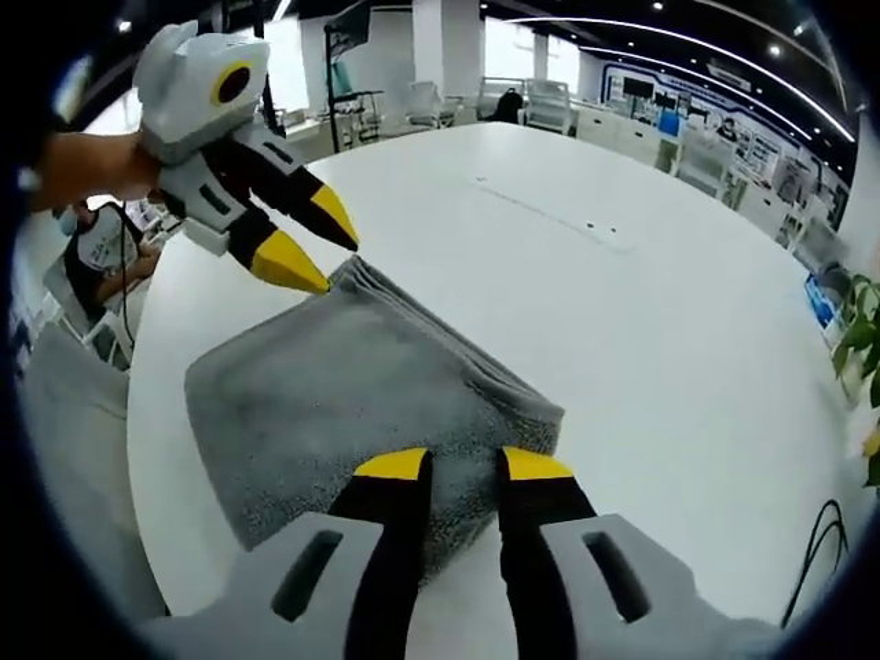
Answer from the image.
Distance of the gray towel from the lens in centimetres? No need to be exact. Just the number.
13

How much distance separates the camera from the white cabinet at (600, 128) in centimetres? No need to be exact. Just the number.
189

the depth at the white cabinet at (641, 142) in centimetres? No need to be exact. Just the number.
167

